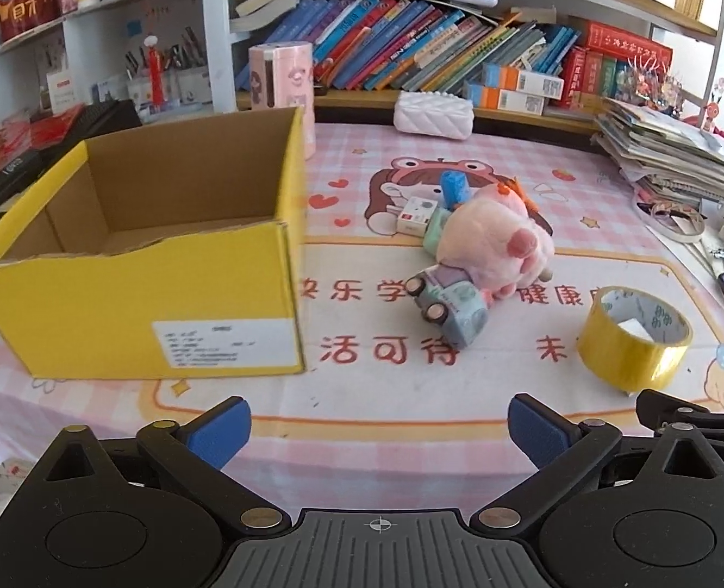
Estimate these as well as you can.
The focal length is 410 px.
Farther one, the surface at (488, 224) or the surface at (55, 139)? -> The surface at (55, 139)
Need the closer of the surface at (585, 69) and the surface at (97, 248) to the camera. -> The surface at (97, 248)
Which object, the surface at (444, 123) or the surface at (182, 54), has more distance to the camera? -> The surface at (182, 54)
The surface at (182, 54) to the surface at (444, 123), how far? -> 25.0 inches
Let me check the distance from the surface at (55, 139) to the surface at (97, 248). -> 17.4 inches
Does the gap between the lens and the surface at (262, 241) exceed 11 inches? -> Nope
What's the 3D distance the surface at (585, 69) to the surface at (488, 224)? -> 25.1 inches
